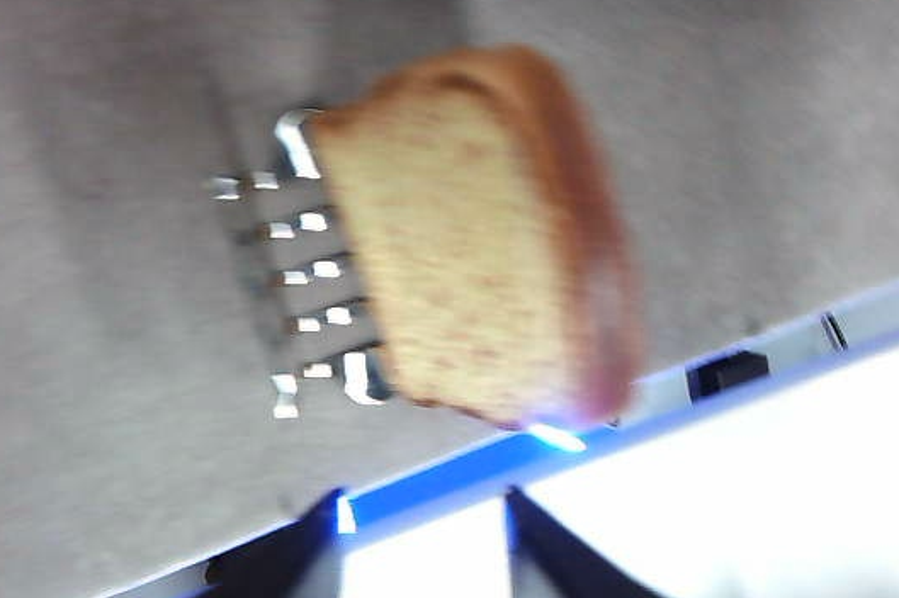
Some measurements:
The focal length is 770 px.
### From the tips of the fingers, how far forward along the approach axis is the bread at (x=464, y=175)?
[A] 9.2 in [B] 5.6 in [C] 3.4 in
C

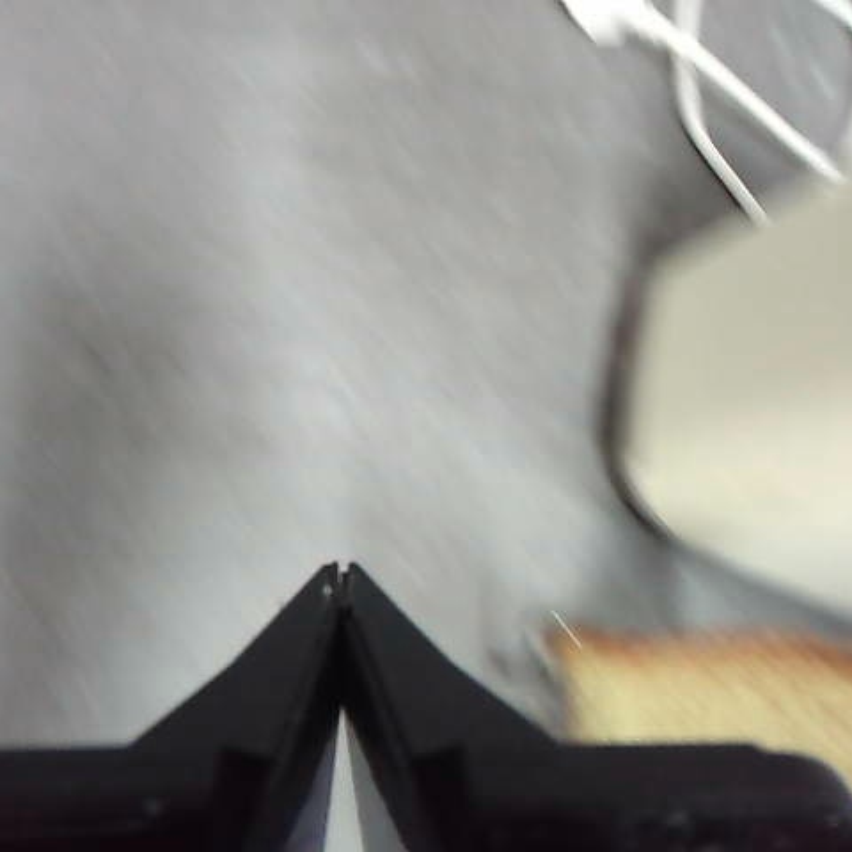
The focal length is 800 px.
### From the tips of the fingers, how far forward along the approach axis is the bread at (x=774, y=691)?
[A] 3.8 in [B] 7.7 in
A

